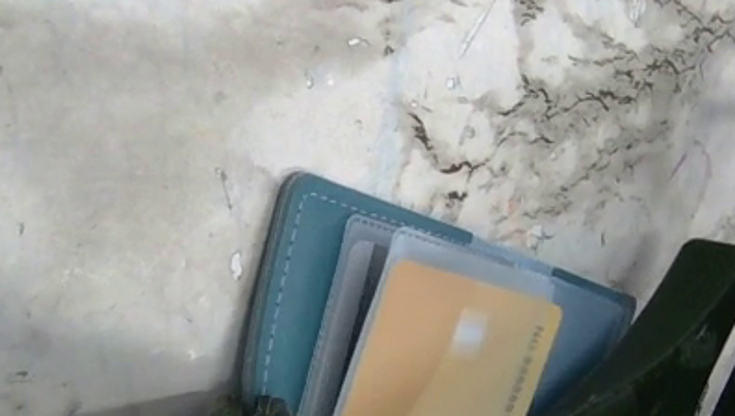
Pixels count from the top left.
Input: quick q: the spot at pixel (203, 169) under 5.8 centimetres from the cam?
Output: no
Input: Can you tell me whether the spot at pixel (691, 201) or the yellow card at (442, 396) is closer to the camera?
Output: the yellow card at (442, 396)
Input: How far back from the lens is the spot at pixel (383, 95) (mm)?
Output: 163 millimetres
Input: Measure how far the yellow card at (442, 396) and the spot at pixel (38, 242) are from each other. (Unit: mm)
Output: 90 millimetres
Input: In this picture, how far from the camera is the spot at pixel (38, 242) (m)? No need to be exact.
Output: 0.11 metres
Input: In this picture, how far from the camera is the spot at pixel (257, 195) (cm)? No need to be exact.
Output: 14 centimetres
